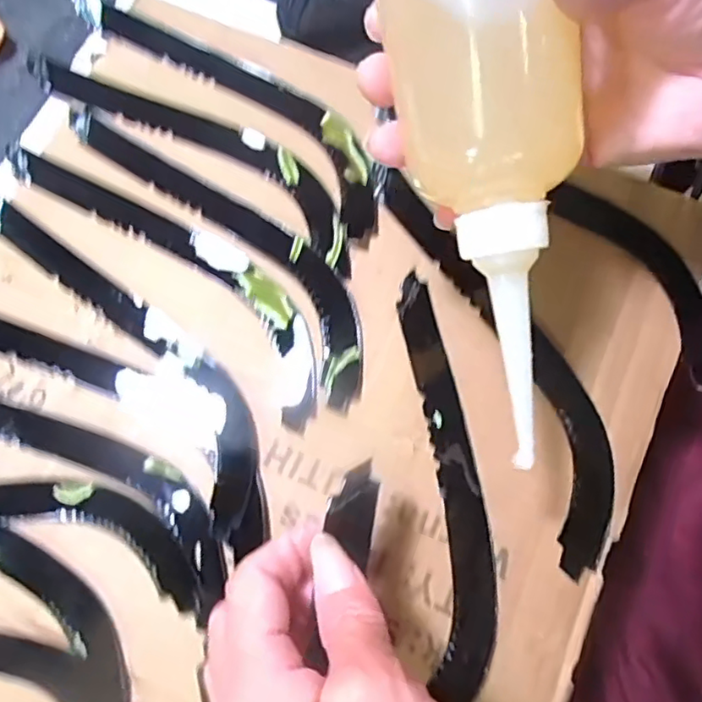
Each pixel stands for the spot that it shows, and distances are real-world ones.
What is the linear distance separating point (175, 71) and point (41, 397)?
189mm

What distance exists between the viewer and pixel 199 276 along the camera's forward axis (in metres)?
0.295

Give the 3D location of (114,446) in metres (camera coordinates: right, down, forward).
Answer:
(-0.108, 0.044, 0.273)

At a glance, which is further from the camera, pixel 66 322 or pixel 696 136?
pixel 66 322

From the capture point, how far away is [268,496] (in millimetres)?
265

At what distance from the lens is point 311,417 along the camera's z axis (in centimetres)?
27.6

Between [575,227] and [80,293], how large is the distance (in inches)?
9.82

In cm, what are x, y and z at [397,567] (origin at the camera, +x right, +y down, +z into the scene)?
(2.0, 9.3, 25.6)

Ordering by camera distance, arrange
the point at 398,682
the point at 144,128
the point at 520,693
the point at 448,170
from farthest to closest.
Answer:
the point at 144,128 → the point at 520,693 → the point at 448,170 → the point at 398,682

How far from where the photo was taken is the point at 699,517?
0.342 metres

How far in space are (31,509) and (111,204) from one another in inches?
6.07

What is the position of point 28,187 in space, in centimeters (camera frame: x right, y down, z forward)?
(-17.0, -8.6, 31.4)

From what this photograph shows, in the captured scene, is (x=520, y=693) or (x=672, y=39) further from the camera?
(x=520, y=693)

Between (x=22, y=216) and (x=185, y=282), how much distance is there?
0.098 m

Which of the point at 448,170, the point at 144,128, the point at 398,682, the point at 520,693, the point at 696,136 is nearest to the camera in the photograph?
the point at 398,682

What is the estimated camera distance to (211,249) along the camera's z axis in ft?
0.983

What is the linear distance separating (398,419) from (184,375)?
10.3cm

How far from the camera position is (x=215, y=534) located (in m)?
0.259

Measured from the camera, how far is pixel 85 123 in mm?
320

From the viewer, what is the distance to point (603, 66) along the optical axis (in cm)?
21.6

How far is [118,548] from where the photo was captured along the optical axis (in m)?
0.261

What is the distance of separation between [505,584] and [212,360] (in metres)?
0.165
